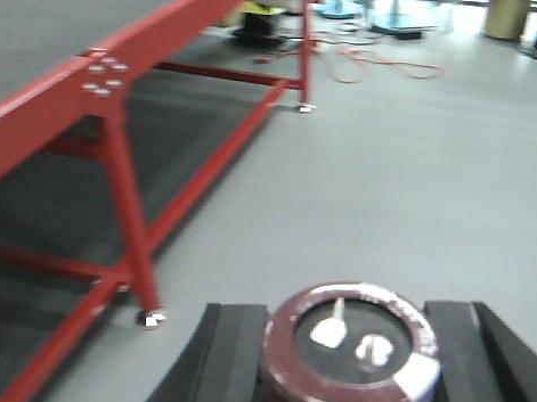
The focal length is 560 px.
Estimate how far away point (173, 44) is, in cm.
137.4
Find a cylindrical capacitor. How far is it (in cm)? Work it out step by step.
Position in the image: (352, 368)
Endpoints: (263, 383), (434, 383)
Apparent size = 434 - 263 = 171 px
Actual size ≈ 2.8 cm
Depth = focal length · actual size / apparent size = 560 · 2.8 / 171 = 9.2 cm
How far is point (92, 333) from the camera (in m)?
1.470
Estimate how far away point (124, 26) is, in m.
1.228
